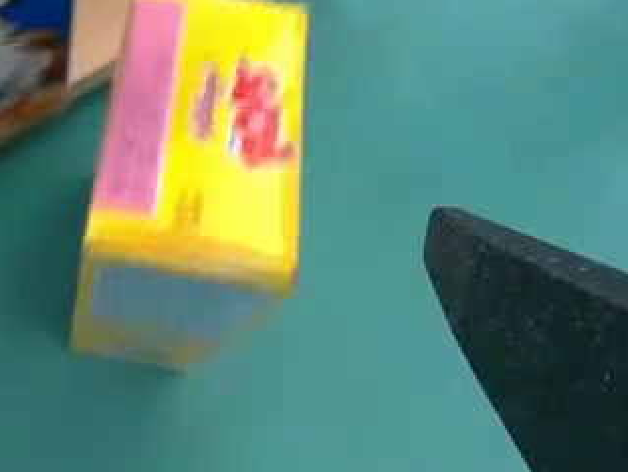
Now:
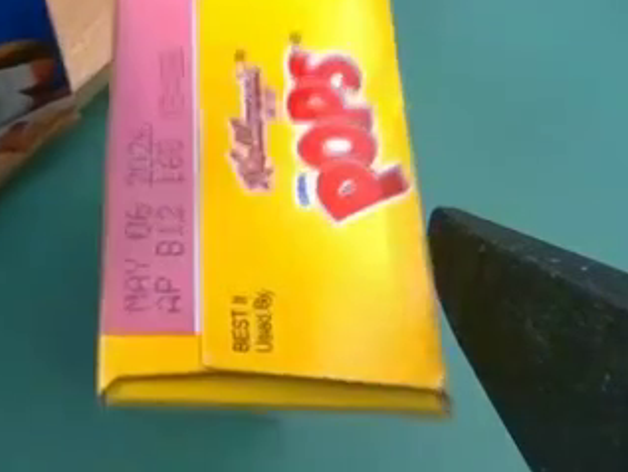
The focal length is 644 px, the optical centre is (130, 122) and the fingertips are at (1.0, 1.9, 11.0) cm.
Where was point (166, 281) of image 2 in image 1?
[139, 182]
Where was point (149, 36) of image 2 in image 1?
[149, 38]
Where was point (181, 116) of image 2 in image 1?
[164, 88]
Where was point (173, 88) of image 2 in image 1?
[160, 72]
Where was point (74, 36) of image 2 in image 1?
[81, 39]
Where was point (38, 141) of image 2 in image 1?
[33, 120]
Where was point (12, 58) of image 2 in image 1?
[40, 43]
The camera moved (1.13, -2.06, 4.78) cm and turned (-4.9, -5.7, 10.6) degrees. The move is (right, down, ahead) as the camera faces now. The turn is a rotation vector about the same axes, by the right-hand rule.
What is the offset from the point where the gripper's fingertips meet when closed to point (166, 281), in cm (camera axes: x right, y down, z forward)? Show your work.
Match in image 1: (139, 182)
Lens distortion: small
With the camera's turn undone = (139, 182) rotated by (4.9, 5.7, -10.6) degrees = (209, 119)
Parallax in y = 119 − 281 = -162 px
Pixels from centre = 119 − 122 = -3 px
Depth = (focal length × move down − pixels from centre × move ahead) / parallax = (644 × (-2.06) − (-3) × 4.78) / (-162) = (-1326.64 − (-14.34)) / (-162) = -1312.3 / (-162) = 8.1 cm
Right of the camera = (x − centre x) × depth / focal length = (166 − 130) × 8.1 / 644 = 0.5 cm
Down from the camera = (y − centre y) × depth / focal length = (281 − 122) × 8.1 / 644 = 2.0 cm
From the fingertips = (right, down, depth) − fingertips = (0.5, 2.0, 8.1) − (1.0, 1.9, 11.0) = (-0.5, 0.1, -2.9) cm
Between the fingers? maybe
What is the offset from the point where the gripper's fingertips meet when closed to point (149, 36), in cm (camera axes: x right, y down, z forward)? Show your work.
Match in image 1: (149, 38)
Lens distortion: small
With the camera's turn undone = (149, 38) rotated by (4.9, 5.7, -10.6) degrees = (193, -27)
Parallax in y = -27 − 36 = -63 px
Pixels from centre = -27 − 122 = -149 px
Depth = (focal length × move down − pixels from centre × move ahead) / parallax = (644 × (-2.06) − (-149) × 4.78) / (-63) = (-1326.64 − (-712.22)) / (-63) = -614.42 / (-63) = 9.8 cm
Right of the camera = (x − centre x) × depth / focal length = (149 − 130) × 9.8 / 644 = 0.3 cm
Down from the camera = (y − centre y) × depth / focal length = (36 − 122) × 9.8 / 644 = -1.3 cm
From the fingertips = (right, down, depth) − fingertips = (0.3, -1.3, 9.8) − (1.0, 1.9, 11.0) = (-0.7, -3.2, -1.2) cm
Between the fingers? no
